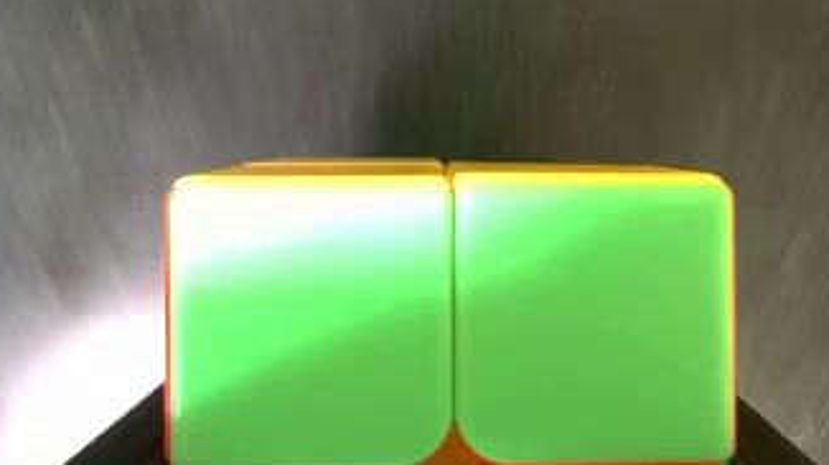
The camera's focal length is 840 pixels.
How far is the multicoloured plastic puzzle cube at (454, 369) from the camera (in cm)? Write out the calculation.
True size ≈ 5.3 cm
Opposite edges: (169, 369), (733, 369)
Apparent size = 733 − 169 = 564 px
Depth = focal length × true size ÷ apparent size = 840 × 5.3 ÷ 564 = 7.9 cm
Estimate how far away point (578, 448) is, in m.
0.076
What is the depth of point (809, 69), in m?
0.163
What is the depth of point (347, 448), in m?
0.075
